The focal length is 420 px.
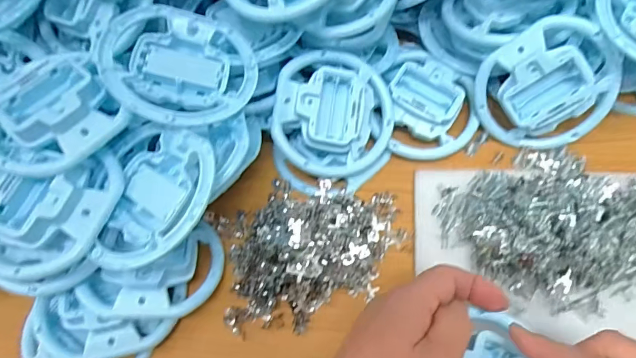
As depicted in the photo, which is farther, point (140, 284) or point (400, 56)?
point (400, 56)

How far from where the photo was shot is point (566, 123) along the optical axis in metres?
0.350

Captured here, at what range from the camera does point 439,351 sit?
216mm

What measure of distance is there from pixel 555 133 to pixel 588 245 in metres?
0.113

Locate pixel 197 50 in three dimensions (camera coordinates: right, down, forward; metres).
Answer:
(-0.093, -0.099, 0.337)

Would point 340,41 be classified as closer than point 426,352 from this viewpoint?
No

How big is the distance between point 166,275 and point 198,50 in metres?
0.172

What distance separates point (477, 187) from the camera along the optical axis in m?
0.338

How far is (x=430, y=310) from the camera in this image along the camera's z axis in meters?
0.239

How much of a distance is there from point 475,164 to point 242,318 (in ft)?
0.755

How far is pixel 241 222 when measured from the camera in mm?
353

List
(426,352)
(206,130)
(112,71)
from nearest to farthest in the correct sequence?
(426,352)
(112,71)
(206,130)

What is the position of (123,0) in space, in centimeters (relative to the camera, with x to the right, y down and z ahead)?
(-15.0, -13.7, 34.2)

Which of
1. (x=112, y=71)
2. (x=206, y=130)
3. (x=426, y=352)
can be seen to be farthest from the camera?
(x=206, y=130)

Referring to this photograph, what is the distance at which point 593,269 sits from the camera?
29.2 centimetres

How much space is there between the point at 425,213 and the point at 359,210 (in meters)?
0.053

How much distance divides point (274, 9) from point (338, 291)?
21.2 centimetres

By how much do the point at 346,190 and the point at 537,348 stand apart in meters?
0.184

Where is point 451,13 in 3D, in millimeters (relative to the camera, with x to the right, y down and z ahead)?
(117, -143, 375)

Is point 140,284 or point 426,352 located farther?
point 140,284

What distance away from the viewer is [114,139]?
0.312 meters

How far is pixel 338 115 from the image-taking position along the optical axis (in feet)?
1.131

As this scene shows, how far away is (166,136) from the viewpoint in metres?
0.300
